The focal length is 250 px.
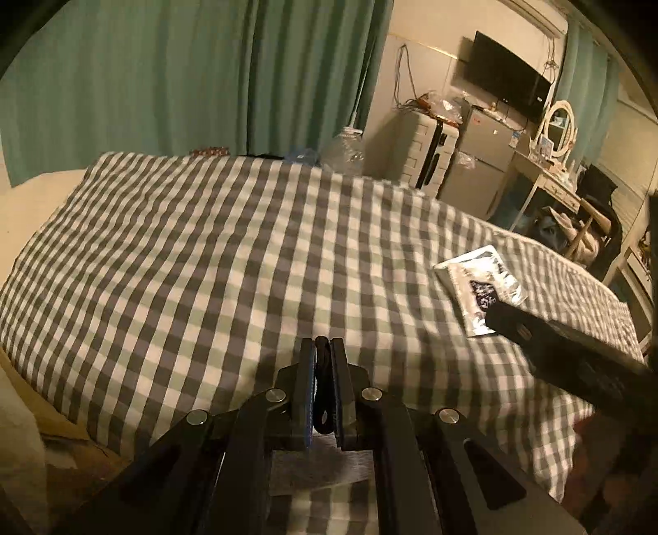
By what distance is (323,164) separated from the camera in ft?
4.119

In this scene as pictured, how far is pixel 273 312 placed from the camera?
0.451 ft

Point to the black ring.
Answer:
(322, 387)

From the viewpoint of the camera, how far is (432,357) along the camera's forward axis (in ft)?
0.442

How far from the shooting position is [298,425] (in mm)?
65

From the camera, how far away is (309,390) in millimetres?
79

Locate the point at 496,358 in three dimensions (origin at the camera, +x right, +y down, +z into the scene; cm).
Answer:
(12.6, 5.5, 14.2)

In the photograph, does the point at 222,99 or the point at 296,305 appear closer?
the point at 296,305

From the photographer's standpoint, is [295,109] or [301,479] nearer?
[301,479]

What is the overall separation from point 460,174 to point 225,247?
5.082ft

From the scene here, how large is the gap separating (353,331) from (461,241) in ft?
0.462

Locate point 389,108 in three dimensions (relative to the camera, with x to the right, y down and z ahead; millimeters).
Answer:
(470, -1158, 1361)

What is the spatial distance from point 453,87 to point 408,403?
1906mm

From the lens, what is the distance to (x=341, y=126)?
5.058 ft

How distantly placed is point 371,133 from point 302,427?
1.828 m

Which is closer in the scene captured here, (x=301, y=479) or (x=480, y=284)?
(x=301, y=479)

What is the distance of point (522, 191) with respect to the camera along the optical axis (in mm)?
1241

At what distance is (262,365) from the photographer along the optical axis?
12.0 cm
